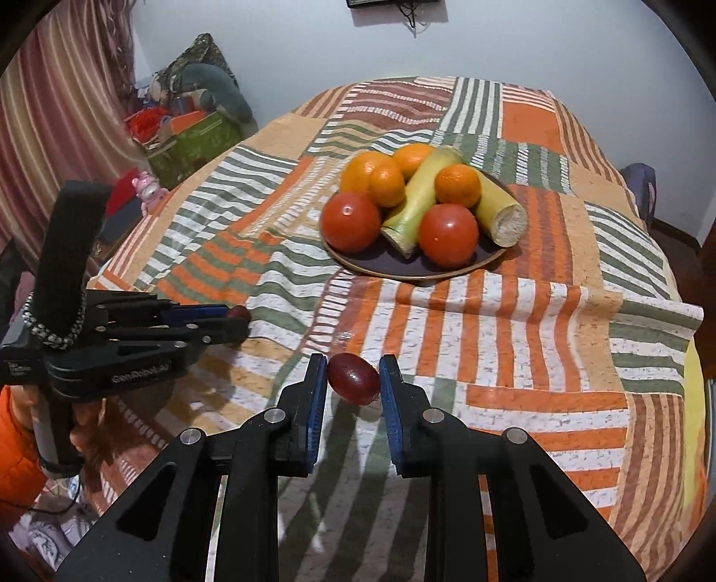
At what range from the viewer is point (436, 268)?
0.196 metres

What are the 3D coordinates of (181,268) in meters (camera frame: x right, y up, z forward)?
(-0.184, 0.031, 0.261)

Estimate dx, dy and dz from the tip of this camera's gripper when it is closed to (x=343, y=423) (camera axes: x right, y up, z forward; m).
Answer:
(-0.005, -0.032, 0.010)

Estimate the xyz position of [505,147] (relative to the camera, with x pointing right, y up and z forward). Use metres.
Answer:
(0.230, 0.220, 0.318)

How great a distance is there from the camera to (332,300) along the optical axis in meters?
0.203

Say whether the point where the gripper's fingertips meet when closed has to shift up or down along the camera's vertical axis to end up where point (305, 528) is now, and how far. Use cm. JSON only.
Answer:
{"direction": "down", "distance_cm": 7.4}

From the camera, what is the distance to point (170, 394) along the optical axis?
16.6 cm

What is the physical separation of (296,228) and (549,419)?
0.897ft

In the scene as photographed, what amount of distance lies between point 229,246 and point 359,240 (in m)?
0.173

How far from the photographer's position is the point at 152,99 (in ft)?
3.419

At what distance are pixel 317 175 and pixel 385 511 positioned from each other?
0.400 m

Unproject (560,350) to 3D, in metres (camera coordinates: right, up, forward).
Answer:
(0.141, -0.036, 0.144)

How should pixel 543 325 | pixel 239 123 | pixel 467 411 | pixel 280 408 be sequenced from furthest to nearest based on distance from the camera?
pixel 239 123 → pixel 543 325 → pixel 467 411 → pixel 280 408

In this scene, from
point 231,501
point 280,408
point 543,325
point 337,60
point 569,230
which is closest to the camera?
point 231,501

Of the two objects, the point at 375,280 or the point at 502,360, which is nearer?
the point at 502,360

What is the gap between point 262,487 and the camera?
0.172 feet

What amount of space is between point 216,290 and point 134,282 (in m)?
0.182

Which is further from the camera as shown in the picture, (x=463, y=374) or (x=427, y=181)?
(x=427, y=181)

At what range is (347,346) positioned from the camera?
0.178 metres

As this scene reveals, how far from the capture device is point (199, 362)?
0.616 feet

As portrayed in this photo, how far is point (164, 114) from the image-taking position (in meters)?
1.058

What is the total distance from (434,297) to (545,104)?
0.571 m

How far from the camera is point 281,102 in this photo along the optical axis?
122.3 cm

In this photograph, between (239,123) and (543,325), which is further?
(239,123)

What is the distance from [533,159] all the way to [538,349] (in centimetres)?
31.3

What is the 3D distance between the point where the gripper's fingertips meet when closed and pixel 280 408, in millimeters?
51

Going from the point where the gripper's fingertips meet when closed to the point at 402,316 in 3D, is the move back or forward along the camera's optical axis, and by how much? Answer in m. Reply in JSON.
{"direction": "forward", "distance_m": 0.056}
